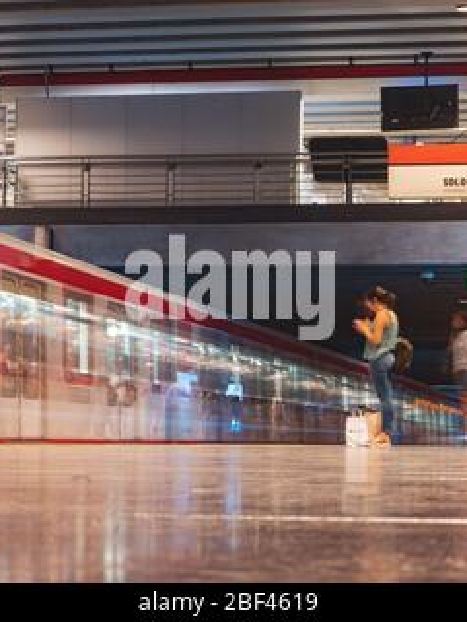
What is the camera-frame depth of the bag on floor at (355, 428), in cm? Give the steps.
Opposite edges: (356, 414), (356, 447)
True span across the view ≈ 33.7 cm
Span in pixels = 447 - 414 = 33 px
Focal length ≈ 1220 px
Depth = focal length · true span / span in pixels = 1220 · 33.7 / 33 = 1245.9 cm
